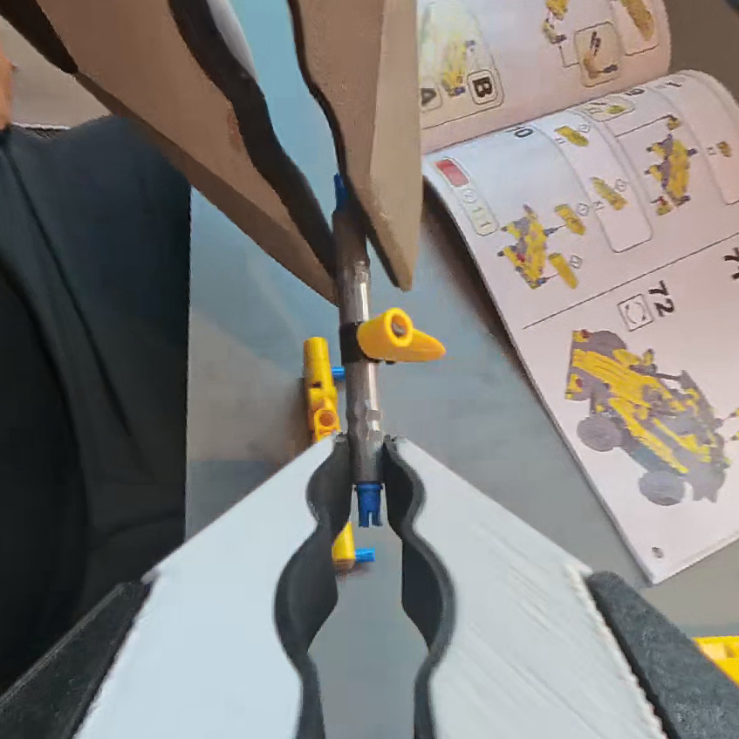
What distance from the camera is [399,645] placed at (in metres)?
0.211

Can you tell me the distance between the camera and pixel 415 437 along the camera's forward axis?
244mm

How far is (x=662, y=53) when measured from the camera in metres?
0.322

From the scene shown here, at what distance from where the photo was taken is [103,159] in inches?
15.48

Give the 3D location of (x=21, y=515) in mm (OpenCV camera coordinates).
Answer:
(-129, 57, 255)

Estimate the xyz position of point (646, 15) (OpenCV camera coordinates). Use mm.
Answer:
(112, -135, 319)

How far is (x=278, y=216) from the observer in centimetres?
14.2

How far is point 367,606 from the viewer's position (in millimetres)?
215

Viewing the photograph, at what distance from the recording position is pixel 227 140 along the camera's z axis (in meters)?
0.137

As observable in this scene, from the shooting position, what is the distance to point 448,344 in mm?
261

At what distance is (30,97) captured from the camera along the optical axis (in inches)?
45.31
